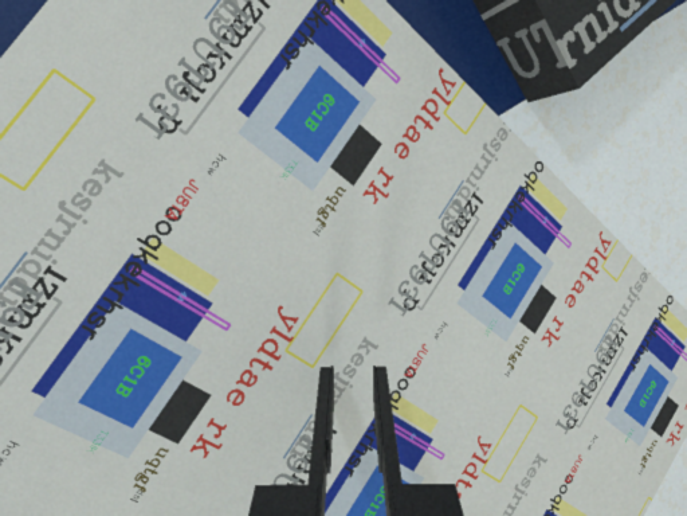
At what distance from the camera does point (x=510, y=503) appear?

7.6 inches

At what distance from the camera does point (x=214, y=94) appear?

5.4 inches

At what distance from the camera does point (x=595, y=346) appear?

7.9 inches

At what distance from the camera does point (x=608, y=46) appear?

6.1 inches

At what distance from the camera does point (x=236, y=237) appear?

5.6 inches

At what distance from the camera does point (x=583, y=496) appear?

8.2 inches

